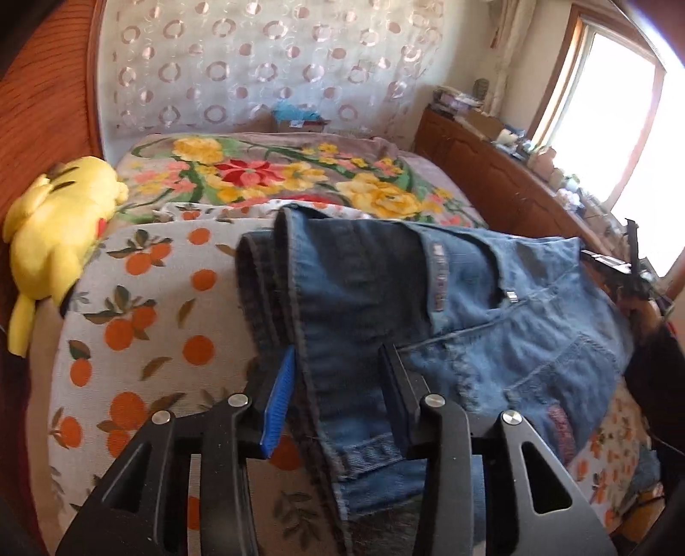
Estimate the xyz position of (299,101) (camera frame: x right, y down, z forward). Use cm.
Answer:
(-23.8, -121.5, 139.8)

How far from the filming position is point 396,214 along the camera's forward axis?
2.502 ft

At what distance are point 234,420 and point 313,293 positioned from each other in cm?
7.5

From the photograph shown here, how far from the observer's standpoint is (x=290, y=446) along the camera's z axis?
4.63 inches

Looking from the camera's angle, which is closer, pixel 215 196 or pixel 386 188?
pixel 215 196

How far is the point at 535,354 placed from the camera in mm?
154

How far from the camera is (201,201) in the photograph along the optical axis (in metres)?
0.568

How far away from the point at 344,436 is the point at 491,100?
7.075 ft

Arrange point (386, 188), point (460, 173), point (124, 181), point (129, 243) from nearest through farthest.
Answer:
point (129, 243)
point (124, 181)
point (386, 188)
point (460, 173)

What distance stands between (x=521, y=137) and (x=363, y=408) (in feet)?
6.419

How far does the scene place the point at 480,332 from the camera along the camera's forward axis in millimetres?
153

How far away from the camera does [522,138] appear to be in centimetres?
121.5

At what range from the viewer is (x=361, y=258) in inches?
5.65

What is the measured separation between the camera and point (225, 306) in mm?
161

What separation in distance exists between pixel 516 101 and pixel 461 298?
209.6 cm

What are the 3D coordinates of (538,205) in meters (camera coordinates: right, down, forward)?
(1.055, -0.429, 1.023)

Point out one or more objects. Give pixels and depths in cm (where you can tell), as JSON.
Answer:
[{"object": "orange-print sheet", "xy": [141, 321], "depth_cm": 13.7}, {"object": "yellow plush toy", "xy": [56, 240]}]

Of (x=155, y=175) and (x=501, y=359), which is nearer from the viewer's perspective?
(x=501, y=359)
